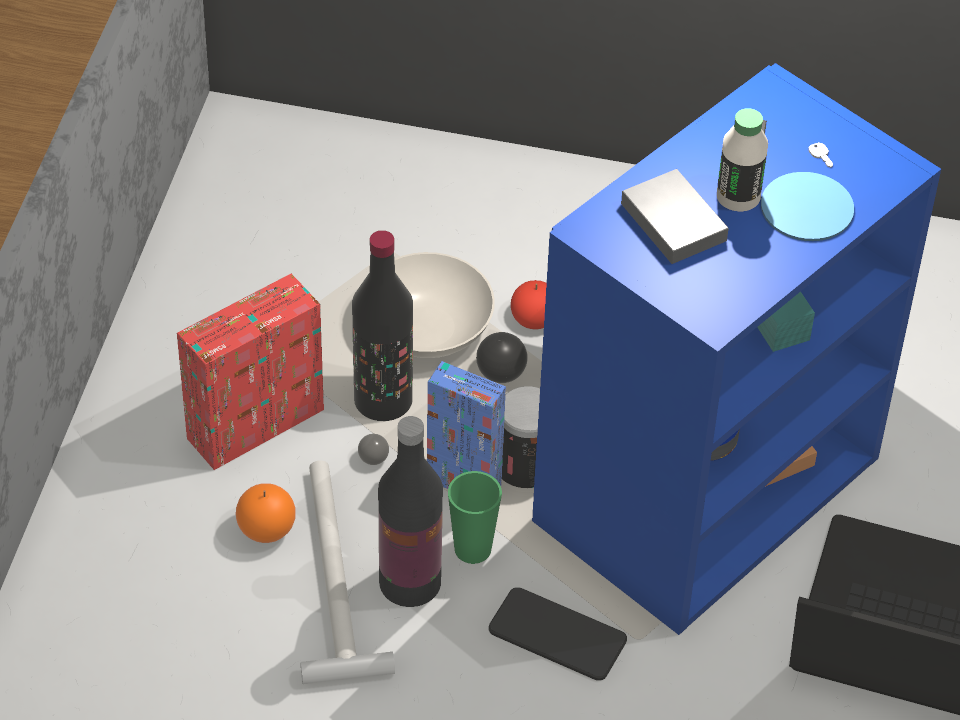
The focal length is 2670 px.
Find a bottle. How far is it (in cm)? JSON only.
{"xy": [382, 337], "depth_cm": 331.0}
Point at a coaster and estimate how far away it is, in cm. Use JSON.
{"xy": [807, 206], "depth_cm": 296.7}
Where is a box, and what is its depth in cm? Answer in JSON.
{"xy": [251, 370], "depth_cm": 328.8}
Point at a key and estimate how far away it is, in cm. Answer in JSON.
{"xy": [820, 153], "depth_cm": 302.3}
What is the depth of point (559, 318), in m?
3.022
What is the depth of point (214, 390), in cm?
326.6
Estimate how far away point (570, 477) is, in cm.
320.4
